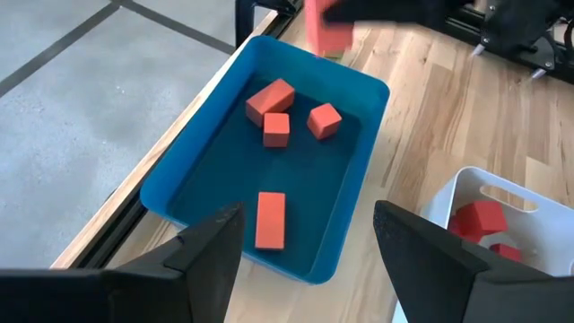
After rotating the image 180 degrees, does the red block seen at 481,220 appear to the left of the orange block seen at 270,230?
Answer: yes
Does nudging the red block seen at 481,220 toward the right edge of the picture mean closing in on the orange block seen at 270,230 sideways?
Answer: no
